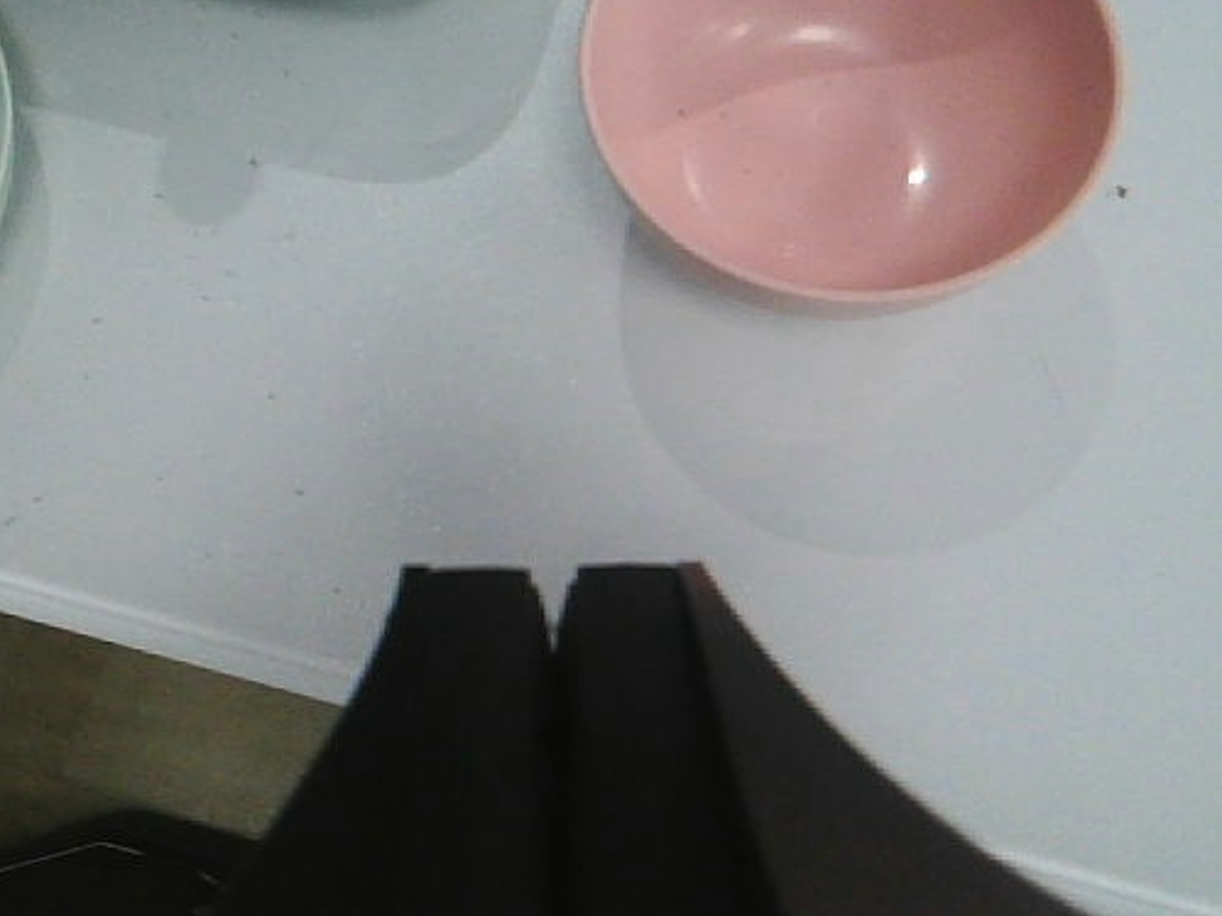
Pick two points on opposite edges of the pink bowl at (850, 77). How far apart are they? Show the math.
Physical span ≈ 13.3 cm
Edge pixels: (581, 74), (1117, 74)
Span in pixels = 1117 − 581 = 536 px
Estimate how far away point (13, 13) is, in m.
0.399
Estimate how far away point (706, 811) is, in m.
0.080
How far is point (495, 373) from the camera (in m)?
0.345
